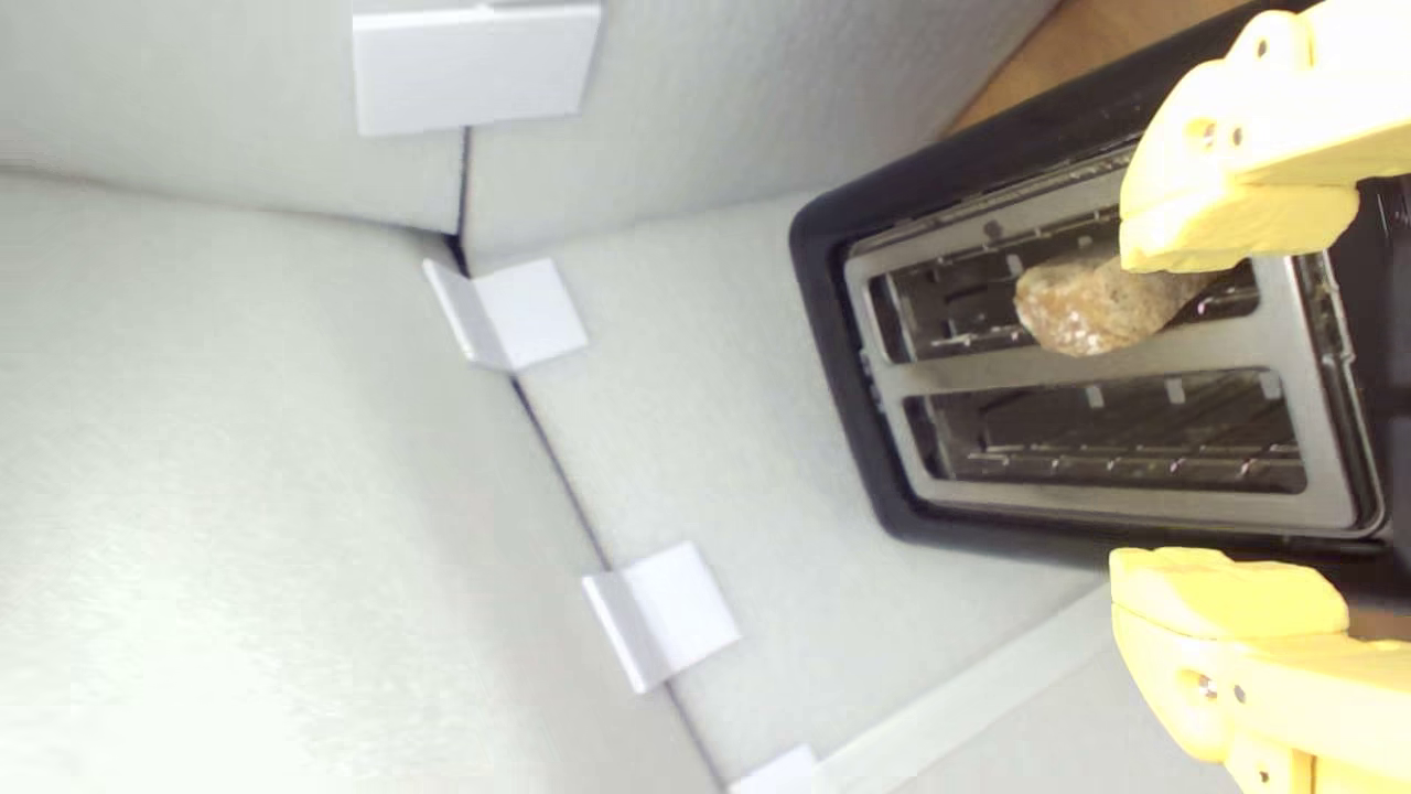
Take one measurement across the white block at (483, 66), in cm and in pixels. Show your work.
Physical size ≈ 11.7 cm
Edges: (355, 75), (591, 59)
Apparent size = √((591 - 355)² + (75 - 59)²) = 237 px
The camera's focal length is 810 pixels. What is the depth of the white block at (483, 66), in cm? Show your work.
Depth = focal length · physical size / apparent size = 810 · 11.7 / 237 = 40.0 cm
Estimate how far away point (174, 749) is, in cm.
28.5
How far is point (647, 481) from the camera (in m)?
0.573
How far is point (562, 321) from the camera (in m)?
0.590
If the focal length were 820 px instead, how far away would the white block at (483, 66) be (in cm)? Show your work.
Depth = focal length · physical size / apparent size = 820 · 11.7 / 237 = 40.5 cm
